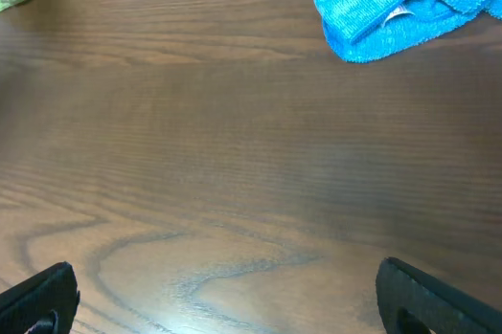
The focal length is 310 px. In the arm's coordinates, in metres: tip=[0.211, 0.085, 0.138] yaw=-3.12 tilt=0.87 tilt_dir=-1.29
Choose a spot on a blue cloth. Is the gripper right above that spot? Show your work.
Blue cloth: at (367, 34)
Where the gripper would land: (281, 295)
Gap right in the image ~ 0.089 m
Gap up in the image ~ 0.204 m
Image right, in the arm's axes = (cos(yaw), sin(yaw)) = (cos(-3.12), sin(-3.12)) = (-1.000, -0.022)
Image up, in the arm's axes = (-sin(yaw), cos(yaw)) = (0.022, -1.000)
Move = gap right * image right + gap up * image up = 0.089 * (-1.000, -0.022) + 0.204 * (0.022, -1.000) = (-0.085, -0.206) m
Target = tip + move = (0.211, 0.085) + (-0.085, -0.206) = (0.126, -0.121) m
Distance to move = sqrt((-0.085)**2 + (-0.206)**2) = 0.223 m
Lined up (within 0.02 m)? 0.223 >= 0.02, so no
